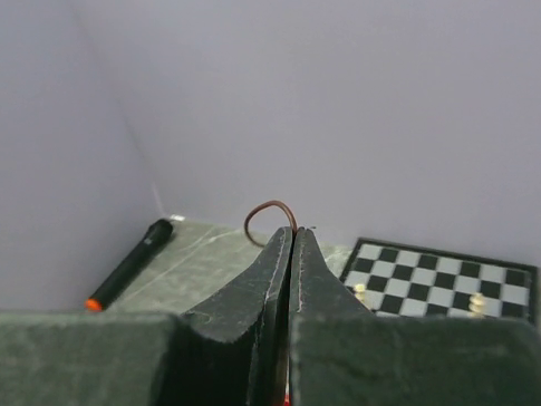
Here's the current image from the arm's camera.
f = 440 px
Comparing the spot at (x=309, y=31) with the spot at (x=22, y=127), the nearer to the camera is the spot at (x=309, y=31).
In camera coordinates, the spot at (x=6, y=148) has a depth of 76 centimeters.
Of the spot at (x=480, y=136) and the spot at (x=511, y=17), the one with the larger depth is the spot at (x=480, y=136).
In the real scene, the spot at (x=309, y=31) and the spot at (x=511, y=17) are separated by 27 centimeters, point to point.
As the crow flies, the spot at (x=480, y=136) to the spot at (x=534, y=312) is 28 centimeters.
